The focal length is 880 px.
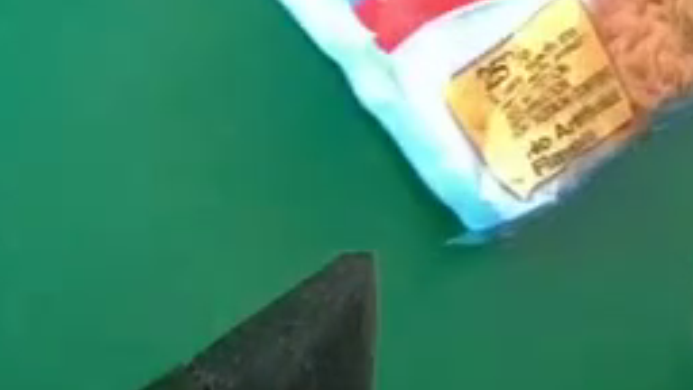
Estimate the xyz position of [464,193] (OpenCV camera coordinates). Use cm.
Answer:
(2.7, 0.0, 19.6)

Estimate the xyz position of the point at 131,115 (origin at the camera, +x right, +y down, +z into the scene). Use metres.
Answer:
(-0.048, -0.018, 0.207)

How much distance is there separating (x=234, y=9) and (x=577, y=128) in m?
0.090

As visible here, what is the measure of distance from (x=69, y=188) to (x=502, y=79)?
0.098 metres

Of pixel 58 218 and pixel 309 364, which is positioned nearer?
pixel 309 364

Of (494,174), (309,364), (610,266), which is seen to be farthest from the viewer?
(610,266)

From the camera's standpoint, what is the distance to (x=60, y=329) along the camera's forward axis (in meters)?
0.191

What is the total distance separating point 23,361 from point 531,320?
115mm

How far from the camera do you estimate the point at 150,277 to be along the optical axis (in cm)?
19.8

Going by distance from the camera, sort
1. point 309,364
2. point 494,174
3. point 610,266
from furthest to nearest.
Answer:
point 610,266, point 494,174, point 309,364

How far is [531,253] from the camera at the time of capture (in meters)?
0.222

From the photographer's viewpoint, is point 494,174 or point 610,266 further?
point 610,266

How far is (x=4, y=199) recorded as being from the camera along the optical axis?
0.195 metres

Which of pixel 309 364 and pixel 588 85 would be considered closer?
pixel 309 364

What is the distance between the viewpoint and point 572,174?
191mm

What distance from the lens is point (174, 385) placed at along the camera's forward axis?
2.91 inches

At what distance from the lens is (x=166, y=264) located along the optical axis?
0.200m

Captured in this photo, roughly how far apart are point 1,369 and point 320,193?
0.250ft

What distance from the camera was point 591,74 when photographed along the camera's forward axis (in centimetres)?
19.3

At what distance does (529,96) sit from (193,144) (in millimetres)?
78

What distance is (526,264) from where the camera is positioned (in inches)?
8.71

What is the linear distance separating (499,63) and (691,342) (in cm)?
9.5

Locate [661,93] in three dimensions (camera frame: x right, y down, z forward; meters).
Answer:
(0.074, -0.024, 0.197)
